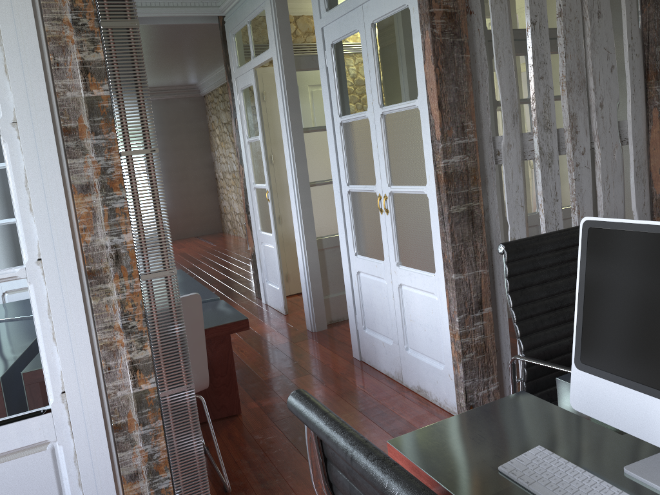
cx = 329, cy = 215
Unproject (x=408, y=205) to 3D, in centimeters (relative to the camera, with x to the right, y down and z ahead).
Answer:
(42, -5, 303)

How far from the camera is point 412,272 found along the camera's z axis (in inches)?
121

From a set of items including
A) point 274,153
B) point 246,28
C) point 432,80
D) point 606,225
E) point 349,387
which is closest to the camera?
point 606,225

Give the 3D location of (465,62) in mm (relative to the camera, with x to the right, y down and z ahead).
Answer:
(534, -603, 2245)

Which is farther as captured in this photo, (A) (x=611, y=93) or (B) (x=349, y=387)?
(B) (x=349, y=387)

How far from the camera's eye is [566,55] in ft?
8.29

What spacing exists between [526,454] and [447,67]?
1.48 meters

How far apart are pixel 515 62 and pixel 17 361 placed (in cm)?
216

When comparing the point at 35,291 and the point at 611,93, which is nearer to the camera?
the point at 35,291

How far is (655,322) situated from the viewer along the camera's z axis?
3.51 feet

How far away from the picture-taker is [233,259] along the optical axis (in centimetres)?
836

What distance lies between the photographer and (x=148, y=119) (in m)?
1.81

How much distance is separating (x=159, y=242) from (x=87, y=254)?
0.22 meters

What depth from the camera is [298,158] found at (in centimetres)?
440

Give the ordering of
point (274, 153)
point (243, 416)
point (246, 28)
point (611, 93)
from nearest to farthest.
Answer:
point (611, 93) → point (243, 416) → point (246, 28) → point (274, 153)

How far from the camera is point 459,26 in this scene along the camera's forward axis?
222cm

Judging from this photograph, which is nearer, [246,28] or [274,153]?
[246,28]

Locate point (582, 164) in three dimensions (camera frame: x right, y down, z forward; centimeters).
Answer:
(115, -24, 261)

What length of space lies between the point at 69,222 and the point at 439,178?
1.35m

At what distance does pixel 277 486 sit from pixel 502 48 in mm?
2107

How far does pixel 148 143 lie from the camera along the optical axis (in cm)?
182

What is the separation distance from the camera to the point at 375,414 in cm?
305

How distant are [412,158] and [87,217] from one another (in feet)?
5.50
